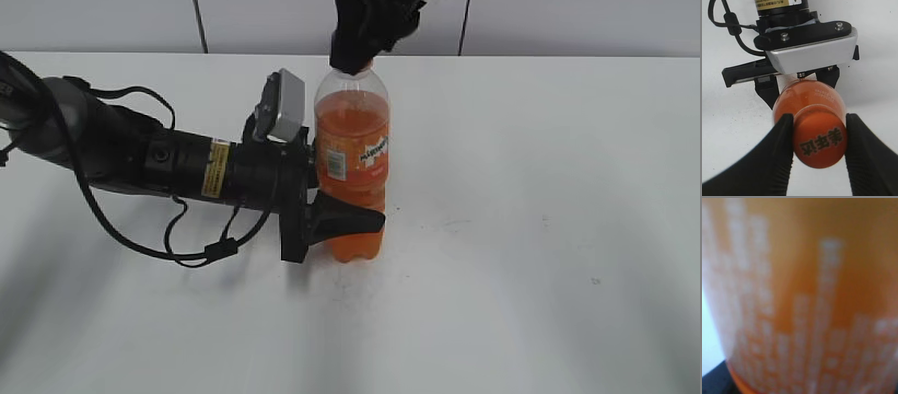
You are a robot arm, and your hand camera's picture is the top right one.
<question>How far would my fingertips travel in a straight line to get to the cap at [819, 140]? Give it in inches.</question>
<answer>0.8</answer>
